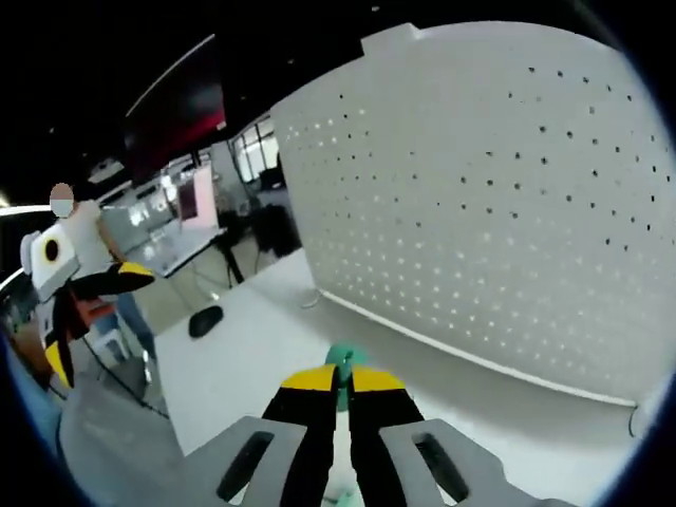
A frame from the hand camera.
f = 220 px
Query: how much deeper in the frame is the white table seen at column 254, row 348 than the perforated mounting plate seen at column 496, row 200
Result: About 196 mm.
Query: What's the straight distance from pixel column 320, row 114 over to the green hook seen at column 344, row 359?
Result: About 277 mm.
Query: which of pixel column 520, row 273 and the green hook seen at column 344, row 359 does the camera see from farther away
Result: Pixel column 520, row 273.
